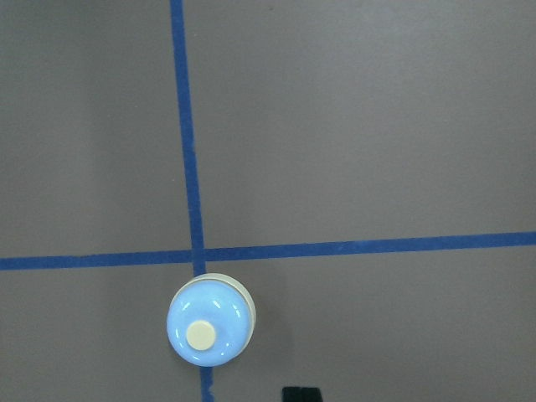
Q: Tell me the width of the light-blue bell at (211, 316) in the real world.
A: 64 mm
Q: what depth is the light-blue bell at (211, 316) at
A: 261 mm
